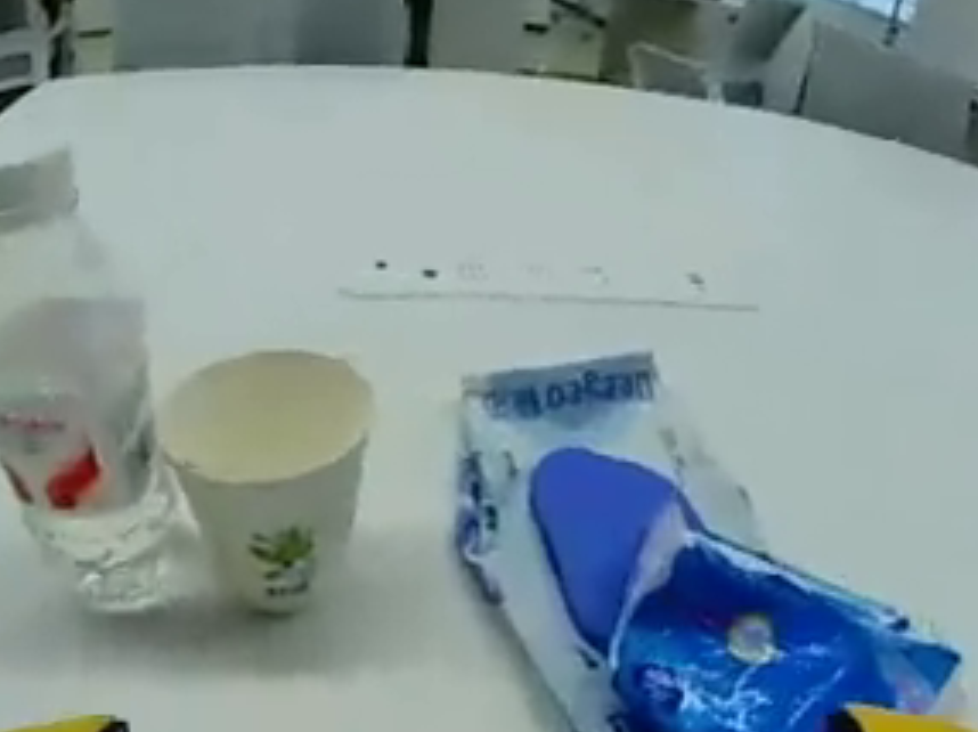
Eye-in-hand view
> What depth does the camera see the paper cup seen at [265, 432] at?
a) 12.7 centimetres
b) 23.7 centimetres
b) 23.7 centimetres
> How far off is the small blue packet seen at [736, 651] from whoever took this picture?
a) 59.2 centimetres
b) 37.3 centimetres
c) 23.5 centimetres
c) 23.5 centimetres
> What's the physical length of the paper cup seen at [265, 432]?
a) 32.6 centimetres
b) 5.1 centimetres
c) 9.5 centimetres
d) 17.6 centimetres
c) 9.5 centimetres
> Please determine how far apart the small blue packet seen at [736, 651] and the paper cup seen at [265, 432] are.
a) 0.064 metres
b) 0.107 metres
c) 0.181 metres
c) 0.181 metres
